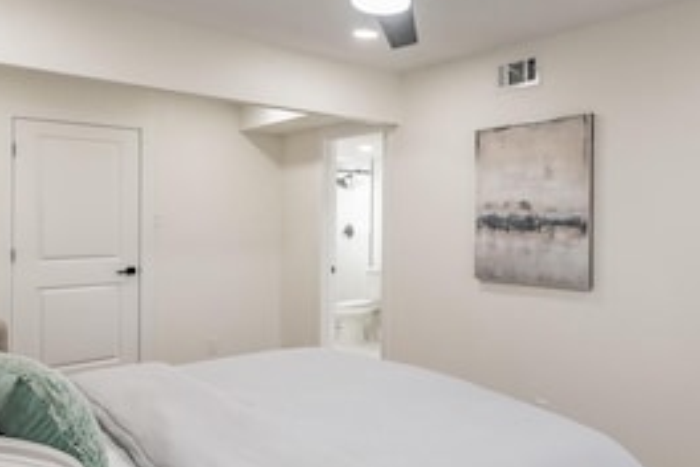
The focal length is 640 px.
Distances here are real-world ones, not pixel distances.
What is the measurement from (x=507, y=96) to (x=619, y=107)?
755 mm

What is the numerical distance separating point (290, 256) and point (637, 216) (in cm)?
322

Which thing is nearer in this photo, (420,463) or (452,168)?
(420,463)

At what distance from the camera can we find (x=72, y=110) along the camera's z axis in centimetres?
477

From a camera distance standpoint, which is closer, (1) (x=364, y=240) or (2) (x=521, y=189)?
(2) (x=521, y=189)

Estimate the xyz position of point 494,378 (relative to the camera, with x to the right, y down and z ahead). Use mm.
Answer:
(922, 884, 3795)

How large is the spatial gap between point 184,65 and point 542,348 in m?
2.50

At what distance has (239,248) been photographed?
18.1 feet

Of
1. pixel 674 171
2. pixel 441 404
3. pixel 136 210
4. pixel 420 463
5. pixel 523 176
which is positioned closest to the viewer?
pixel 420 463

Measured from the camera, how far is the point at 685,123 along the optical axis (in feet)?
9.16

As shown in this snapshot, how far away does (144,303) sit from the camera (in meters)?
5.05

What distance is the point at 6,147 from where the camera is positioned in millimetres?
4556

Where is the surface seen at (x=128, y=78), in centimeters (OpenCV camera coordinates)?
(-105, -78, 340)

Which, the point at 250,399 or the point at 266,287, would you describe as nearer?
the point at 250,399

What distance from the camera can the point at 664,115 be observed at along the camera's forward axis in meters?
2.88

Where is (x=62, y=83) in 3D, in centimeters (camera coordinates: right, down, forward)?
(-188, -102, 471)

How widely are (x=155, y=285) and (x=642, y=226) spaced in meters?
3.60

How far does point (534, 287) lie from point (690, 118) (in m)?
1.28

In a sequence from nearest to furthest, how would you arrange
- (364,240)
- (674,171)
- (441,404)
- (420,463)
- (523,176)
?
(420,463) → (441,404) → (674,171) → (523,176) → (364,240)

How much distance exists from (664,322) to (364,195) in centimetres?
452

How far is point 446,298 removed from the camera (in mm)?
4121

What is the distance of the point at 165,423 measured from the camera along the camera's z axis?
1835 mm

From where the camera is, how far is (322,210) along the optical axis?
5237mm
